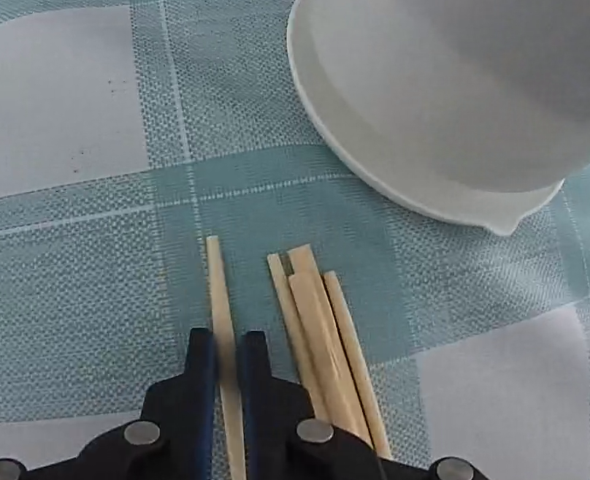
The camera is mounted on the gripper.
How far is the surface at 437,315 from where the picture was taken in cm? No need to be exact. Leave out the unit.
Answer: 14
What's the distance to the white utensil holder located at 481,30 from the camera position in cm? No need to be exact. Leave out the unit.
Answer: 7
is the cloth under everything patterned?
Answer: Yes, it has a teal and white check pattern.
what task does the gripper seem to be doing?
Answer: picking up thin wooden sticks
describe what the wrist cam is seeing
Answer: A black two-finger gripper is at the bottom of the view with a thin pale wooden stick between its fingers, and a few similar sticks lie just to the right. A white, rounded container with a rim or saucer at its base is at the upper right. Everything is on a teal and white checked cloth.
